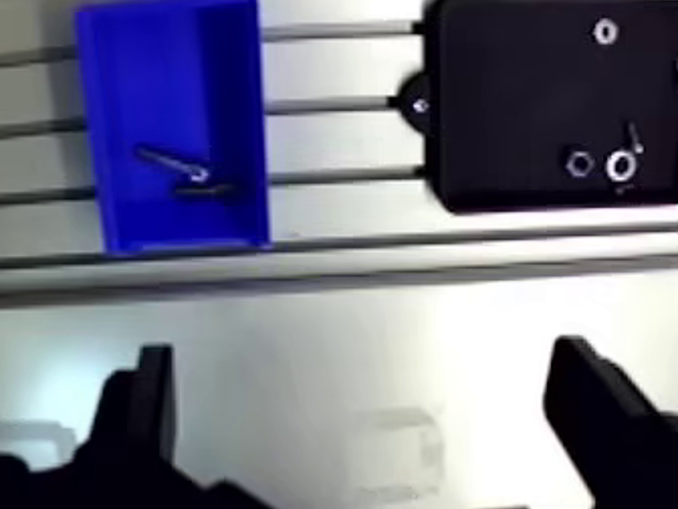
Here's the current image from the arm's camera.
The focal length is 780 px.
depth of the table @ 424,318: 0.567 m
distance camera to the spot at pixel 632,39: 0.504 m
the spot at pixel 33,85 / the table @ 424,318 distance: 0.322 m
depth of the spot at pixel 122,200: 0.490 m
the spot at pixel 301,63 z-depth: 0.496 m
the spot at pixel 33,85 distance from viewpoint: 0.481 m
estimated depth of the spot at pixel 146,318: 0.545 m
